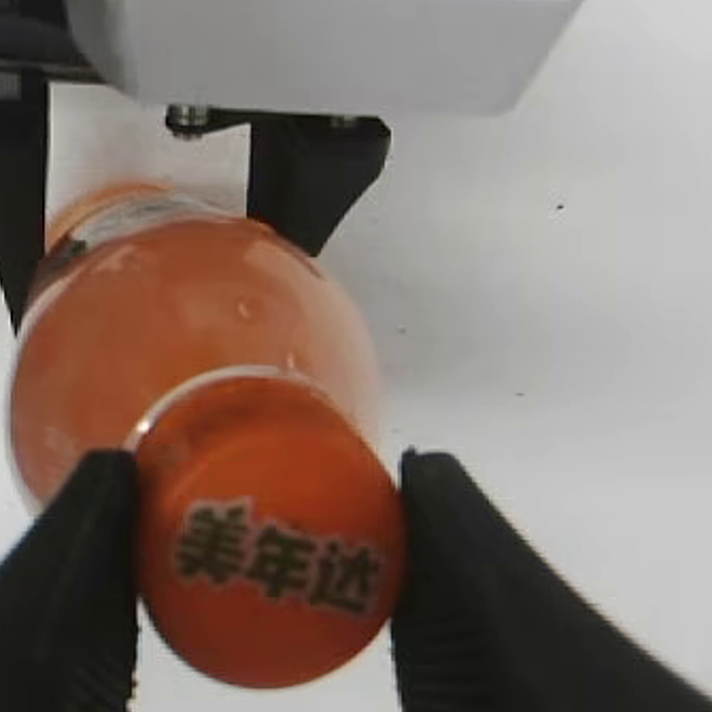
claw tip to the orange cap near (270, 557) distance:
1.7 centimetres
